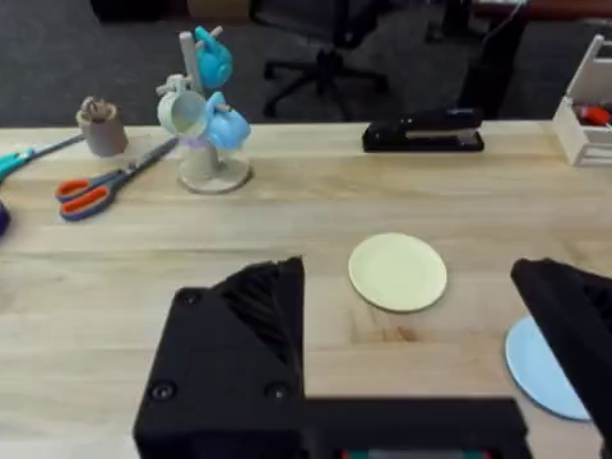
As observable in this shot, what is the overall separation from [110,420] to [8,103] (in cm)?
256.3

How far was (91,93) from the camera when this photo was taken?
2495 millimetres

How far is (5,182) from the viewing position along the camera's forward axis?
26.23 inches

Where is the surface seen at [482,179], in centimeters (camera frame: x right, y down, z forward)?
(25.4, -7.2, 67.1)

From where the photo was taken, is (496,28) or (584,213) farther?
(496,28)

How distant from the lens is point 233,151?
2.344ft

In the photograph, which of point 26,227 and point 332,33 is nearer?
point 26,227

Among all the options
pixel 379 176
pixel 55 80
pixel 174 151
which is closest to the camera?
pixel 379 176

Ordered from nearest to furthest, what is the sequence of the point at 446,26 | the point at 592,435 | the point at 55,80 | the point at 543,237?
the point at 592,435
the point at 543,237
the point at 55,80
the point at 446,26

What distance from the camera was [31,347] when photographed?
0.490 m

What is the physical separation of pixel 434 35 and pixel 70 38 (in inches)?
90.58

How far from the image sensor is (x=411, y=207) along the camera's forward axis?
632 mm

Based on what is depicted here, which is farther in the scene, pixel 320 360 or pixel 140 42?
pixel 140 42

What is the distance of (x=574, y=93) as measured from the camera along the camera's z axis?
0.713 metres

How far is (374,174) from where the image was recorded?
68.0 centimetres

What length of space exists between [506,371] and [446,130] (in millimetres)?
372

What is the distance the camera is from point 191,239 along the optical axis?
1.948 ft

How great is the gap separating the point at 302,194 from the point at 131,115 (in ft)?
6.486

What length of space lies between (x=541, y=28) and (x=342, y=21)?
5.878ft

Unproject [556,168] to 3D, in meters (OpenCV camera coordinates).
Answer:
(0.368, -0.089, 0.685)

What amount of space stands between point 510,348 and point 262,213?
0.340m

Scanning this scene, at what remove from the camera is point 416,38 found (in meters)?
2.897

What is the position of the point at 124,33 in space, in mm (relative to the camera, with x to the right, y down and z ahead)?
(-1171, -1260, 2998)
